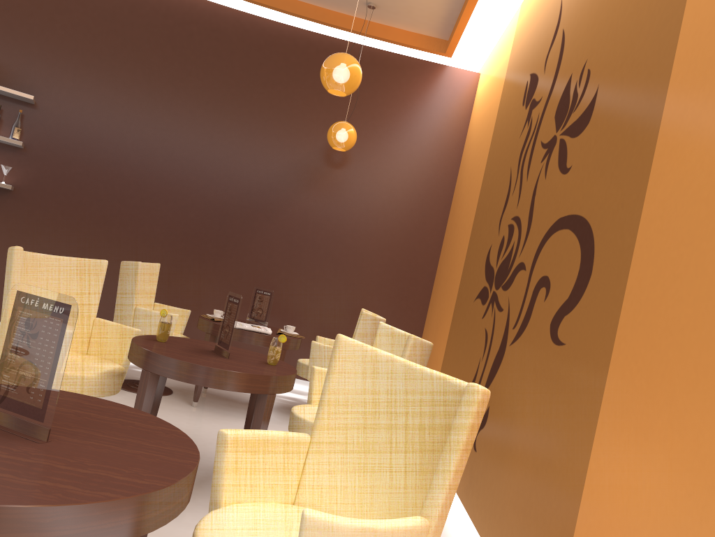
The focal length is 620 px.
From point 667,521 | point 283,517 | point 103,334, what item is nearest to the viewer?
point 667,521

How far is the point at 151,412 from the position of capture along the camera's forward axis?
348 cm

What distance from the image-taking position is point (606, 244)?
2.38 metres

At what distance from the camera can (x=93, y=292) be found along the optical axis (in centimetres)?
364

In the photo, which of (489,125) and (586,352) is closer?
(586,352)

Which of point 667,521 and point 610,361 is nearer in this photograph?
point 667,521

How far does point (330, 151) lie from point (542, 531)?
5019 millimetres

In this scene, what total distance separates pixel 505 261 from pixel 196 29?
14.6 feet

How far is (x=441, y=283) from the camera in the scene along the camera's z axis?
621 cm

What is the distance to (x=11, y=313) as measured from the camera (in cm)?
148

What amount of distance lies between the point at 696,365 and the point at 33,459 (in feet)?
5.28

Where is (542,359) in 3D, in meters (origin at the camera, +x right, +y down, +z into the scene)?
(0.84, 0.41, 2.80)

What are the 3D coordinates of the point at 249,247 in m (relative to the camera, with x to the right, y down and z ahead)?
(-1.15, -0.22, 6.63)

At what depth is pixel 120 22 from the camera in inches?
248

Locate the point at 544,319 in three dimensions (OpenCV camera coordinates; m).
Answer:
(0.87, 0.24, 2.90)

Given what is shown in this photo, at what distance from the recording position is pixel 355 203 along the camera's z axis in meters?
6.74

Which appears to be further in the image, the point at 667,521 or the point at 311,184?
the point at 311,184

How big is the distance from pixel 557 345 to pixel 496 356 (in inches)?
36.8

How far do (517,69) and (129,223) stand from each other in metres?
4.07

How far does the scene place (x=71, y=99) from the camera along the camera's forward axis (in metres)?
6.17

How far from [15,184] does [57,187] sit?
14.7 inches

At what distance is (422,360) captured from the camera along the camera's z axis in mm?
3212

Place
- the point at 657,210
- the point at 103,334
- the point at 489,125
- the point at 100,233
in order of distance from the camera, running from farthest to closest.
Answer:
1. the point at 100,233
2. the point at 489,125
3. the point at 103,334
4. the point at 657,210
